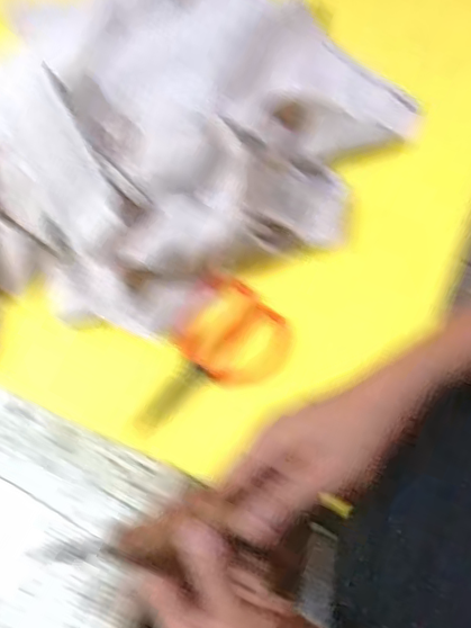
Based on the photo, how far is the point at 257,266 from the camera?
26.90 inches

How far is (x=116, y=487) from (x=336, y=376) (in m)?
0.35

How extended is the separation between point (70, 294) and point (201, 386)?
0.17 m

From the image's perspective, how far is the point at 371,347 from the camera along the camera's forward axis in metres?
0.85

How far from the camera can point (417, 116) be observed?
786mm

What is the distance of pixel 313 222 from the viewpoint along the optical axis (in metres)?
0.70

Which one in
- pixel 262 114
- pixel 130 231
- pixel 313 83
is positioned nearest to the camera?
pixel 130 231

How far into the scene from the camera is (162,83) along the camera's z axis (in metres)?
0.70

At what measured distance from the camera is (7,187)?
650 millimetres

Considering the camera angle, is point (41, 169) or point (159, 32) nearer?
point (41, 169)

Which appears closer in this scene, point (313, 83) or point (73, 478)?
point (73, 478)

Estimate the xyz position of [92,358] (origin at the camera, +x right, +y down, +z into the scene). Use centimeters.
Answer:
(-14.9, 4.7, 66.3)

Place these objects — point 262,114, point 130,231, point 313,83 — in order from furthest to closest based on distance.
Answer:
point 313,83 → point 262,114 → point 130,231

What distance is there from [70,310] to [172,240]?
0.423ft

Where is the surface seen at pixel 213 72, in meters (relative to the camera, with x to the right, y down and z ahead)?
(-0.025, -0.262, 0.714)

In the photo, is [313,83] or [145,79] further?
[313,83]

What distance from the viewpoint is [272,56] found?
0.75 meters

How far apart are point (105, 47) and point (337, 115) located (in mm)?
262

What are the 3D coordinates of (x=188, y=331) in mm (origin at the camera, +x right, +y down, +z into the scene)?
(-50, 18, 670)

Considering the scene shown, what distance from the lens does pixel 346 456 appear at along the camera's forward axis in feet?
1.18

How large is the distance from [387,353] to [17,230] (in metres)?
0.48

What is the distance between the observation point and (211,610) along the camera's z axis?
0.35 m

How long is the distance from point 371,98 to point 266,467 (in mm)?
549
